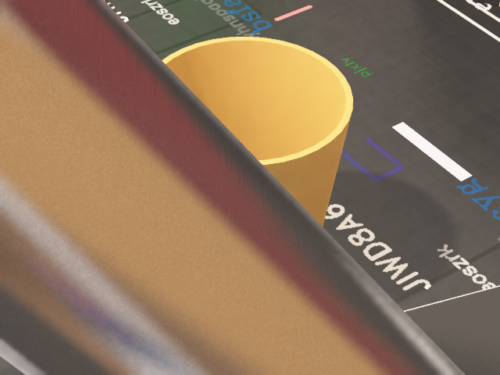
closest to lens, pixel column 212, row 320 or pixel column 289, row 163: Pixel column 212, row 320.
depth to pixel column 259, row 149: 588 millimeters.
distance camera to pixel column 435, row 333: 557 millimeters.
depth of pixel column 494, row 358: 546 millimeters.
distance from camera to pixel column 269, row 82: 567 millimeters.
